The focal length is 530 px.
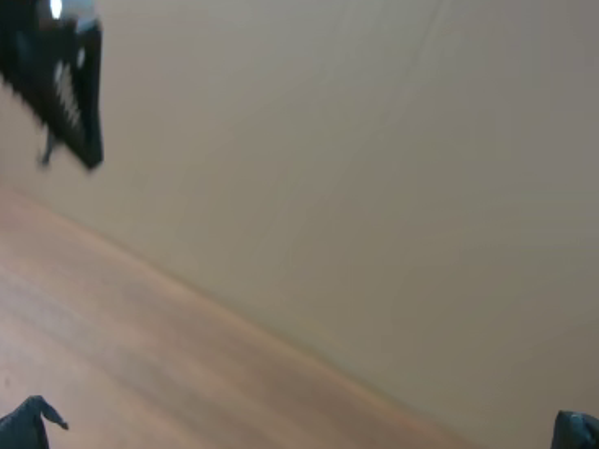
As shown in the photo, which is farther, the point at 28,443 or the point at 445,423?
the point at 445,423

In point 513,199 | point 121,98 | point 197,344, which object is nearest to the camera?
point 513,199

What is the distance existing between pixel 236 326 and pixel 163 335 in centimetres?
10.9

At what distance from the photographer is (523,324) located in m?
0.584

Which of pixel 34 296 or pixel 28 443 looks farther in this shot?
pixel 34 296

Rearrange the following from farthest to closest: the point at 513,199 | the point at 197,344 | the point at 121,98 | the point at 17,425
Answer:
the point at 121,98 > the point at 197,344 > the point at 513,199 > the point at 17,425

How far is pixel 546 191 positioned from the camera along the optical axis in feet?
1.835

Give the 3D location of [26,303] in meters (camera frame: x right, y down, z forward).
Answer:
(-0.294, 0.085, 0.568)

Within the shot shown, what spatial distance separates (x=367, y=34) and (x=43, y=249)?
48.9 centimetres

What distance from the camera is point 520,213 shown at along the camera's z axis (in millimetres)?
572

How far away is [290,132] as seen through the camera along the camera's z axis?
657 mm

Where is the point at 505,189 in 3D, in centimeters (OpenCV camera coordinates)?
(22.5, -3.8, 57.3)

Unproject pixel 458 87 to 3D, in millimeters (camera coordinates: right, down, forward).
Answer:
(173, -150, 578)

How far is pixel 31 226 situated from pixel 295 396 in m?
0.444

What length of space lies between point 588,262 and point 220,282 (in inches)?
17.69

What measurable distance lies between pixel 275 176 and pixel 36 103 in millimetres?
421

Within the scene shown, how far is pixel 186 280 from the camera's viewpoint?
742 mm

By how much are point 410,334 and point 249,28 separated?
42.3cm

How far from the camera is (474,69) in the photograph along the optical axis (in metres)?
0.570

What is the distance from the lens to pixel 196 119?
0.703 m

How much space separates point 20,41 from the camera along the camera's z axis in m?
0.243

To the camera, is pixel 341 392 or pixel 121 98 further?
pixel 121 98

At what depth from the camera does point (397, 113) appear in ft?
1.987
